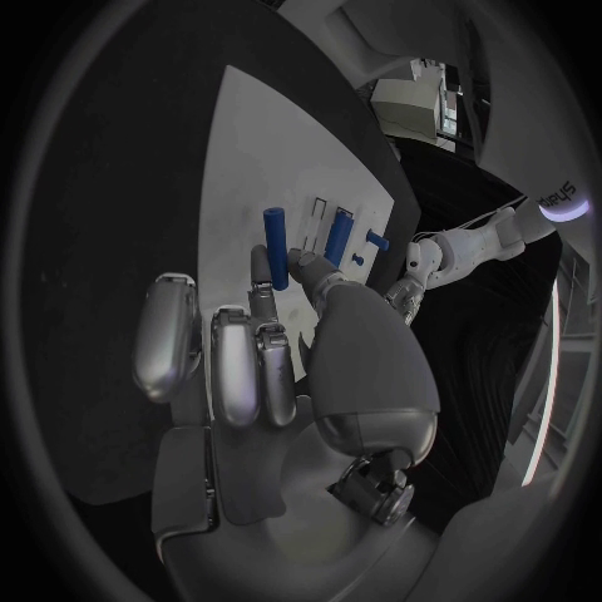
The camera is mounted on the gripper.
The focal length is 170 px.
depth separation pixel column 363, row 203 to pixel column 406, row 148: 76.8 centimeters
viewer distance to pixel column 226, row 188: 11.8 centimeters
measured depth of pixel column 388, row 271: 51.8 centimeters
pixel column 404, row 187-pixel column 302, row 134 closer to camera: Pixel column 302, row 134
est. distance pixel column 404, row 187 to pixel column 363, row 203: 22.5 centimeters
